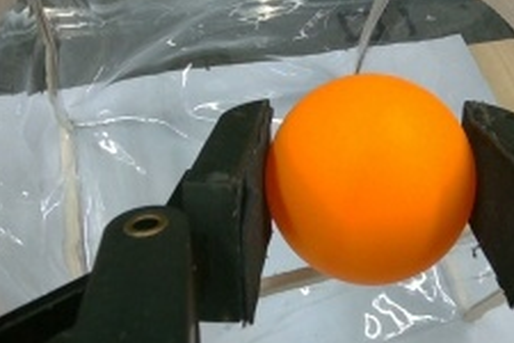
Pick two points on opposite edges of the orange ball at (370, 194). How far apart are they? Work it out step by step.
Real span ≈ 3.9 cm
Edges: (370, 74), (370, 282)
Span in the image = 282 - 74 = 208 px
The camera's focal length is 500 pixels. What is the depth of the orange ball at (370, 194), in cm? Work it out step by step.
Distance from the camera = focal length × real span / span in the image = 500 × 3.9 / 208 = 9.4 cm
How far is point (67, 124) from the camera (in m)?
0.359
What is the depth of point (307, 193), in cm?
8.7
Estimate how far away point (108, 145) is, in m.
0.362
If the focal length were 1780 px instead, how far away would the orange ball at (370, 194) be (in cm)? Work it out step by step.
Distance from the camera = focal length × real span / span in the image = 1780 × 3.9 / 208 = 33.4 cm
